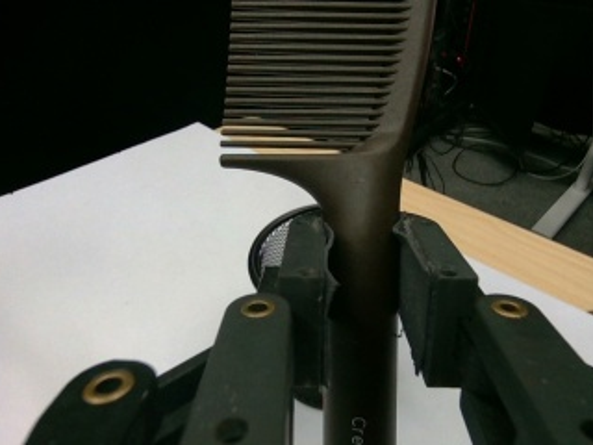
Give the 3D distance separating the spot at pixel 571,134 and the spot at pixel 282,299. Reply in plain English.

The distance is about 200.9 centimeters.

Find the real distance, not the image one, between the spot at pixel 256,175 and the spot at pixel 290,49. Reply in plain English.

That's roughly 38.3 centimeters.

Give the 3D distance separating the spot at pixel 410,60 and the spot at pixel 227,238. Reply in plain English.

Estimated: 31.8 centimeters.

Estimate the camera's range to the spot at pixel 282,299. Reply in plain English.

It's 7.3 centimeters away.

